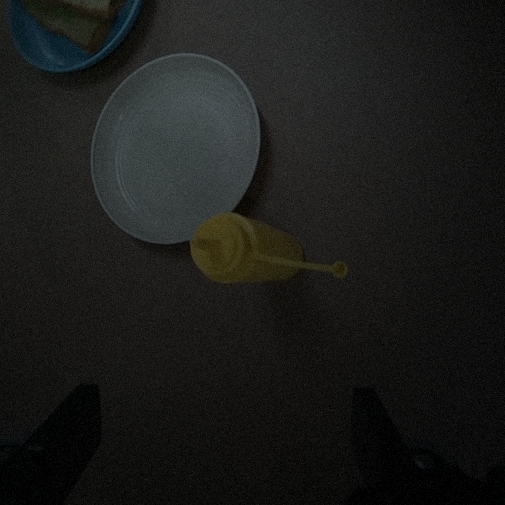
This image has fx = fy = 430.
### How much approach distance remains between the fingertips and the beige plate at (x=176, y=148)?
31.2 centimeters

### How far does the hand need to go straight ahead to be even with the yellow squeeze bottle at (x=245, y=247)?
11.5 centimeters

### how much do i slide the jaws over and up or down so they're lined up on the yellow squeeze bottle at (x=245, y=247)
right by 0.3 centimeters, then up by 4.2 centimeters

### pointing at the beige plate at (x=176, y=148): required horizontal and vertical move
left by 7.4 centimeters, then up by 12.3 centimeters

